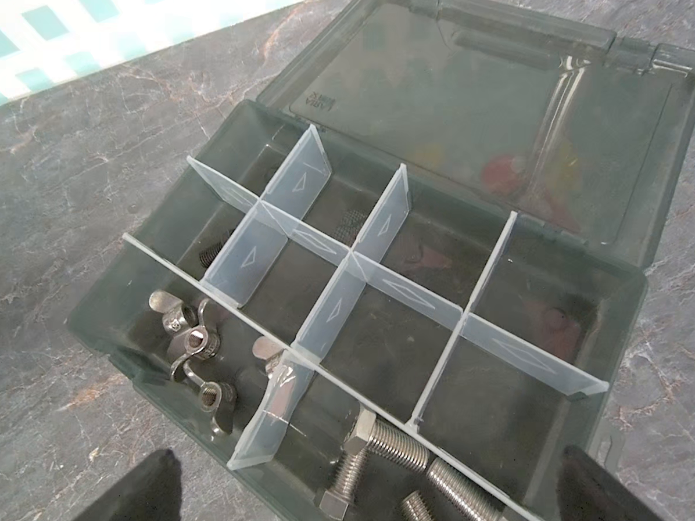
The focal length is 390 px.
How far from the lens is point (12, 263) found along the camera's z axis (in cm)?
36.1

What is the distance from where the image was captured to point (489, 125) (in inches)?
12.19

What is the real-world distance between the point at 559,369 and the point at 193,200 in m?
0.27

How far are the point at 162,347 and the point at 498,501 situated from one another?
241 mm

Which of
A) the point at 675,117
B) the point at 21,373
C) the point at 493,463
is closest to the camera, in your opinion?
the point at 493,463

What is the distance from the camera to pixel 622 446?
0.21 m

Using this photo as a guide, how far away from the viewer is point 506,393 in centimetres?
23.3

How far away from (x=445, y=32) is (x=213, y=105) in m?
0.23

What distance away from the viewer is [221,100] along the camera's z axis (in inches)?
15.23

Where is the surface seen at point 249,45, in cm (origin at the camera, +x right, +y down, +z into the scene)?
(-10.2, -21.1, 41.1)

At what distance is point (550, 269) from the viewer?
0.25 metres

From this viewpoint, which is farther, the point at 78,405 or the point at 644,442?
the point at 78,405

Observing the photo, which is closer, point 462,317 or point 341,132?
point 462,317

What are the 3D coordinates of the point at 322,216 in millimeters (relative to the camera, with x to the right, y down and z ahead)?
(-19, -32, 308)

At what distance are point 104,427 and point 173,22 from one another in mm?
402

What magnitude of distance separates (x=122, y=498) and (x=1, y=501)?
0.976 ft

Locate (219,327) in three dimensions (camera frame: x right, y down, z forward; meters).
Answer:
(-0.092, 0.045, 0.289)

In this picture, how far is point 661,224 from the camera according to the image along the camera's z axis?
0.22m

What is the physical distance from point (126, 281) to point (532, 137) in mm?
319

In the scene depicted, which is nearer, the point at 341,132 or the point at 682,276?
the point at 682,276

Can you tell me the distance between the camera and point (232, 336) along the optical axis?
0.28 m

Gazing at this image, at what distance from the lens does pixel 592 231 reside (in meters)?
0.26

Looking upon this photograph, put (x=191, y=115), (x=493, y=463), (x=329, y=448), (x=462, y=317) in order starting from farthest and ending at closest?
1. (x=191, y=115)
2. (x=329, y=448)
3. (x=493, y=463)
4. (x=462, y=317)
